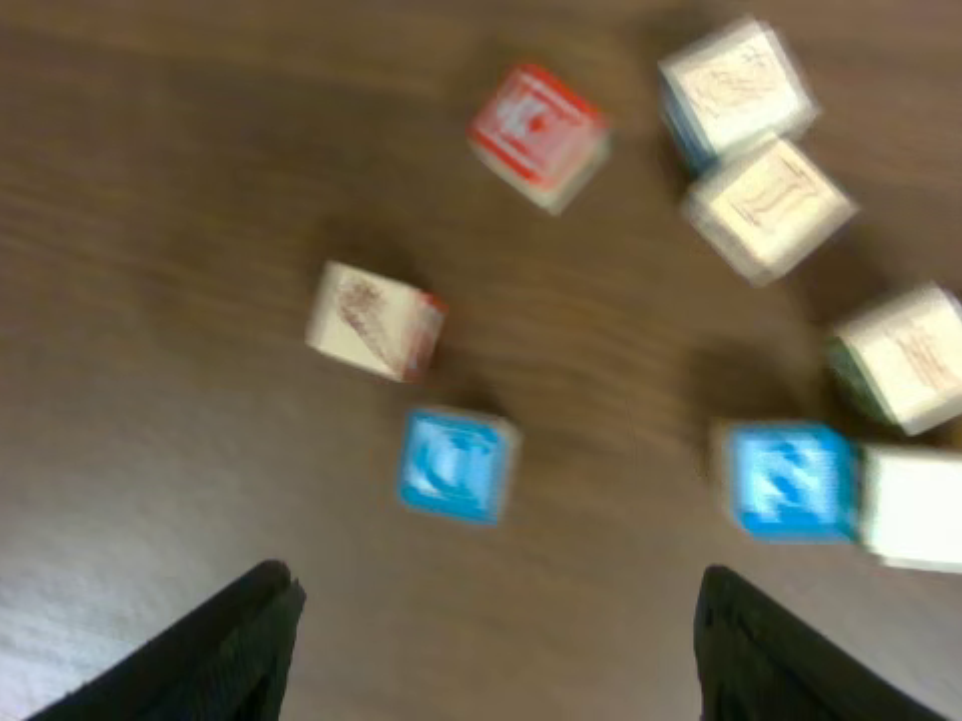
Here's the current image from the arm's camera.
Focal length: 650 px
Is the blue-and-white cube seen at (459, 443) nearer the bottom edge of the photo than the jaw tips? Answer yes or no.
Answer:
No.
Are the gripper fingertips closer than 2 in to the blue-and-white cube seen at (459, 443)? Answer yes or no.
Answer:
No
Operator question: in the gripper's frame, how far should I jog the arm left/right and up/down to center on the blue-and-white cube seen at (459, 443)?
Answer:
Go 0.4 in left and 1.6 in down.
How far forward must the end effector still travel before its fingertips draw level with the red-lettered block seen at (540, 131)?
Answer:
That'd be 5.7 in.
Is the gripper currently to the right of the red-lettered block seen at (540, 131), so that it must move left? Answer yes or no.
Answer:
No
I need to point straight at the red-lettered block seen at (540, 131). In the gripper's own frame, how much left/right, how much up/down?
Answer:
You'd move 0.6 in right and 2.0 in up.
